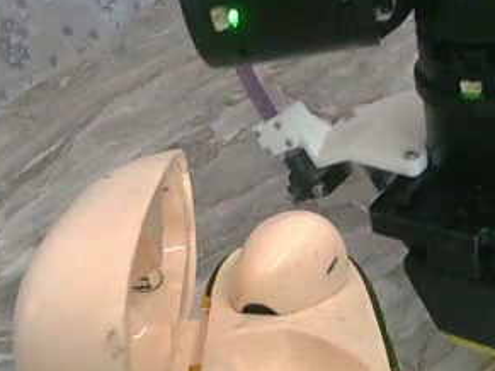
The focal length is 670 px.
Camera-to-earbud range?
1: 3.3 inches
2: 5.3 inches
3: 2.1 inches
1: 3.3 inches
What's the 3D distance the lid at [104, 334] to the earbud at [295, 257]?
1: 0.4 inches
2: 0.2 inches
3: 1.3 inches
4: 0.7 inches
3: 1.3 inches
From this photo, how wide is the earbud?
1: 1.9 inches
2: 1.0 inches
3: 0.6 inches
3: 0.6 inches
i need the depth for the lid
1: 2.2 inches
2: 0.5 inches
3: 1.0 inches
1: 2.2 inches
